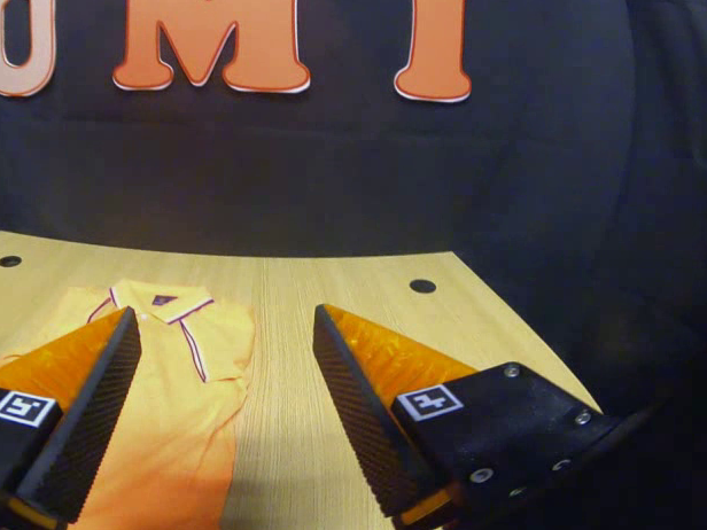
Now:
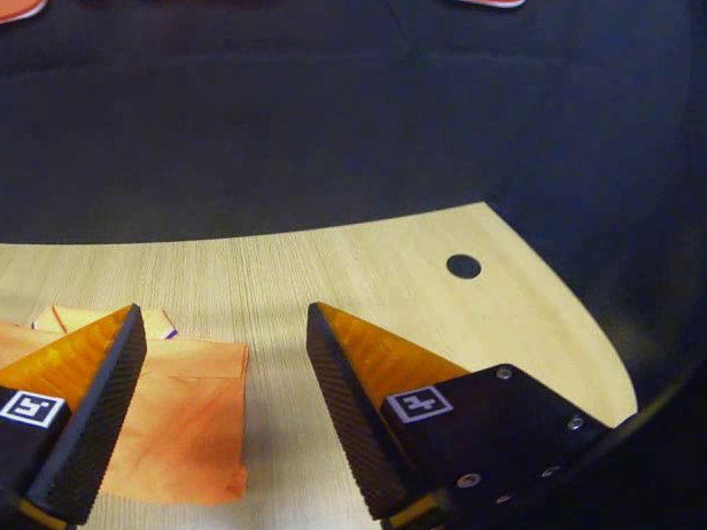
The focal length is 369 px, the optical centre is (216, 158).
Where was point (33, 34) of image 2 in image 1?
[156, 100]
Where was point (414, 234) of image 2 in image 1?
[394, 271]
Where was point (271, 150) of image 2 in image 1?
[290, 191]
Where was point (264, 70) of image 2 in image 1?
[290, 139]
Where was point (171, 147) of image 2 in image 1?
[229, 182]
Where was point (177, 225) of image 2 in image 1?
[221, 240]
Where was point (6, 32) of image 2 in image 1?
[139, 95]
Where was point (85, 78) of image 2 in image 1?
[184, 132]
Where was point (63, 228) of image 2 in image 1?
[138, 235]
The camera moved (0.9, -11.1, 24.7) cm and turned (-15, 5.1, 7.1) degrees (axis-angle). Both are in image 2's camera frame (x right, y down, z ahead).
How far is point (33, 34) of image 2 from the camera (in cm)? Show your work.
In image 1: (156, 100)
Lens distortion: too large to triangulate
Depth by eye ~ 33.7 cm
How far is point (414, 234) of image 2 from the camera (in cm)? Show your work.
In image 1: (394, 271)
Lens distortion: too large to triangulate
Depth by eye ~ 47.4 cm
